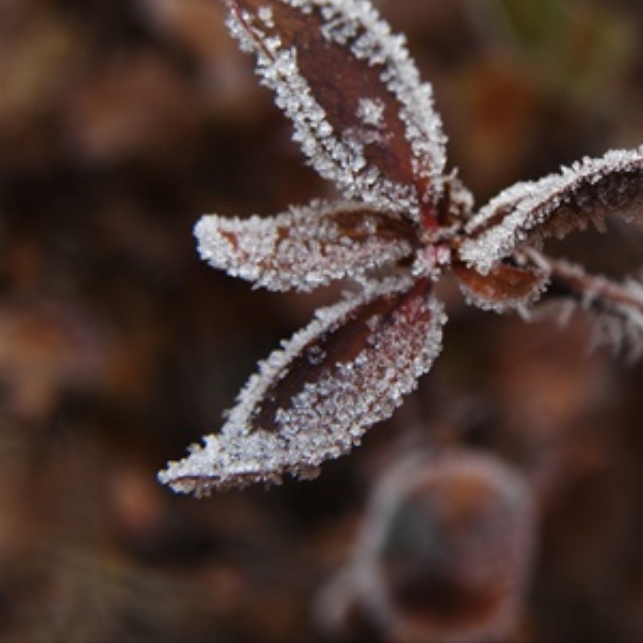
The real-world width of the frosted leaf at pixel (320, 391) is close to 8 mm.
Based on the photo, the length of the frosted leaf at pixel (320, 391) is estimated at 21 mm.
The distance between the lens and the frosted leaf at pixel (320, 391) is 133 mm.
